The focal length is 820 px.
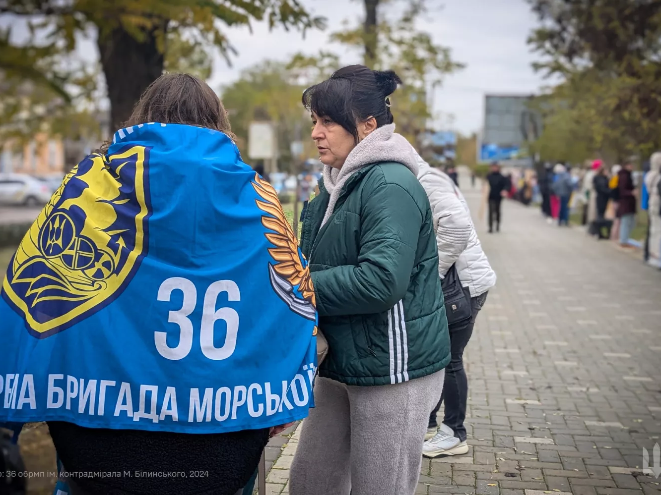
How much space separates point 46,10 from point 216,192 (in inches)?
22.8

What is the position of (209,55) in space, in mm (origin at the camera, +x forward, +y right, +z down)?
(12764, -1883, -2980)

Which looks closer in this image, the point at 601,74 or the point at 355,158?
the point at 355,158

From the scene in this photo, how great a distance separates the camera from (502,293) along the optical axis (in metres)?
11.5

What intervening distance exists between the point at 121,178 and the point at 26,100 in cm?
43

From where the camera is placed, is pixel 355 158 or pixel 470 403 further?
pixel 470 403

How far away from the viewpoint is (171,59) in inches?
493

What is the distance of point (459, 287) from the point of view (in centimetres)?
423

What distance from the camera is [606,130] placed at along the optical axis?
22.8 m

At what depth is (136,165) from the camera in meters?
2.06

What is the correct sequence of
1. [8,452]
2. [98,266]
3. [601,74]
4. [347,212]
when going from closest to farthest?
[98,266] < [347,212] < [8,452] < [601,74]

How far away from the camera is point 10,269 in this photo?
2.11 meters

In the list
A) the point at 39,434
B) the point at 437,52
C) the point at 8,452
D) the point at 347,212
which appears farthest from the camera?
the point at 437,52

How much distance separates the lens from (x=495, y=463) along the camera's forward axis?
4630 mm

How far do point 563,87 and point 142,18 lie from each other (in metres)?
33.2

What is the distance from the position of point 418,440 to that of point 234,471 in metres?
0.79

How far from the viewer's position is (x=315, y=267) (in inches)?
104

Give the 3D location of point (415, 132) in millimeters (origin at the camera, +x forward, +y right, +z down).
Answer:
(17182, 1761, -2407)

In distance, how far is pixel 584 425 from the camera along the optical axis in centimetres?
543

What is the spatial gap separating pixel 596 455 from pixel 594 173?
18221 millimetres

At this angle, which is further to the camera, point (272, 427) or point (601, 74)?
point (601, 74)

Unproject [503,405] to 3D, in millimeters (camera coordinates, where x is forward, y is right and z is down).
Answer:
(5877, 1229, 1125)

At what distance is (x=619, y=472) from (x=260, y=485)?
2448 mm
